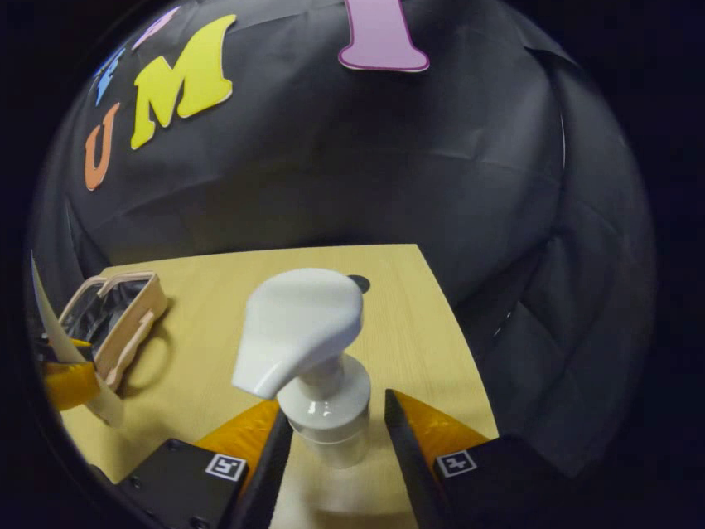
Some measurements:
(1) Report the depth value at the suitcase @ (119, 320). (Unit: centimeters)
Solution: Close to 25.5 centimeters.
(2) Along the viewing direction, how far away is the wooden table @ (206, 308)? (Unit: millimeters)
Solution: Maybe 390 millimeters.
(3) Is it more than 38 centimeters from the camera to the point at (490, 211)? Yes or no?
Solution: Yes
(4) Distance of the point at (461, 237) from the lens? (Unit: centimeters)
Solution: It's roughly 53.9 centimeters from the lens.
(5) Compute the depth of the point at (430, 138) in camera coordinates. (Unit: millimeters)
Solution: That's 415 millimeters.
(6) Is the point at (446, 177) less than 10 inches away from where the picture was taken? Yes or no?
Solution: No
